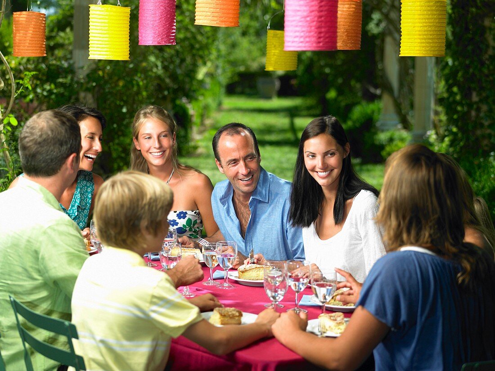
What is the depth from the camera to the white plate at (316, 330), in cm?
242.0
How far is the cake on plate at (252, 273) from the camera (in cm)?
310.5
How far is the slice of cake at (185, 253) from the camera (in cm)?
335.9
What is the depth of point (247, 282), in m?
3.078
